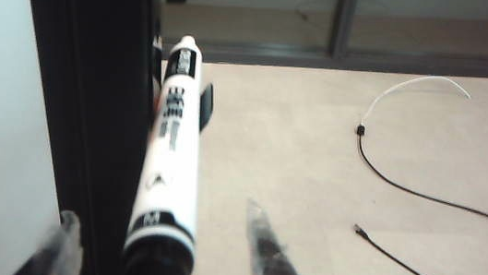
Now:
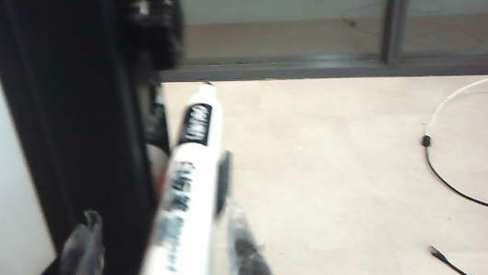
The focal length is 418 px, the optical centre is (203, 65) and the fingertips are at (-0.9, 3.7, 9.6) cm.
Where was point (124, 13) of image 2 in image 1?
out of view
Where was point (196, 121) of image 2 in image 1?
[184, 60]
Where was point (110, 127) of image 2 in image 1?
[130, 44]
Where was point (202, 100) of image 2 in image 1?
[186, 47]
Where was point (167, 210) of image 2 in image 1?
[165, 116]
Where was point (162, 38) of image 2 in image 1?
out of view
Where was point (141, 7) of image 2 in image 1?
out of view
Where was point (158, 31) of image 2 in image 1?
out of view
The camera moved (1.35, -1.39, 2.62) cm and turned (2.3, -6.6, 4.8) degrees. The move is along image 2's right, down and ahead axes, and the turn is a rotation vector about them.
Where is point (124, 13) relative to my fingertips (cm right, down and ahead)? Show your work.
Same point in image 1: out of view, so can't triangulate
Depth ~ 8.8 cm
Right of the camera = (x - centre x) * depth / focal length = (124 - 203) * 8.8 / 418 = -1.7 cm
Down from the camera = (y - centre y) * depth / focal length = (13 - 65) * 8.8 / 418 = -1.1 cm
From the fingertips = (right, down, depth) - fingertips = (-1.7, -1.1, 8.8) - (-0.9, 3.7, 9.6) = (-0.8, -4.8, -0.8) cm
Between the fingers? no
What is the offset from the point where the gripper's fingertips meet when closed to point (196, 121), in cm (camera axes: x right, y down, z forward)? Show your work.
Same point in image 1: (184, 60)
Lens distortion: small
Corrected for the turn = (184, 60) rotated by (-2.3, 6.6, -4.8) degrees = (233, 76)
Shift in y = 76 - 121 = -45 px
Pixels from centre = 76 - 65 = 11 px
Depth = (focal length * move down - pixels from centre * move ahead) / shift = (418 * (-1.39) - 11 * 2.62) / (-45) = (-581.02 - 28.82) / (-45) = -609.84 / (-45) = 13.6 cm
Right of the camera = (x - centre x) * depth / focal length = (196 - 203) * 13.6 / 418 = -0.2 cm
Down from the camera = (y - centre y) * depth / focal length = (121 - 65) * 13.6 / 418 = 1.8 cm
From the fingertips = (right, down, depth) - fingertips = (-0.2, 1.8, 13.6) - (-0.9, 3.7, 9.6) = (0.7, -1.9, 4.0) cm
Between the fingers? no
